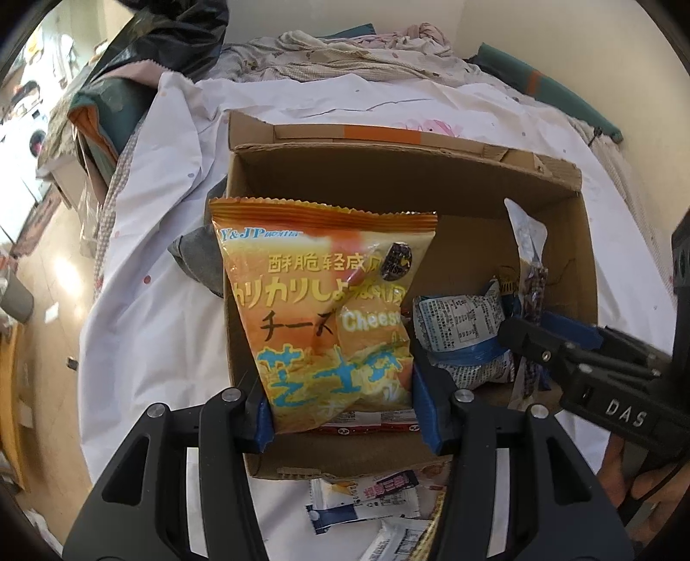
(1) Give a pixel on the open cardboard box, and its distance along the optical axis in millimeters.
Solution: 388,172, 163mm
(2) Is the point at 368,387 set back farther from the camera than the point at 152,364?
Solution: No
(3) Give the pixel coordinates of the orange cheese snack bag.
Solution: 327,319
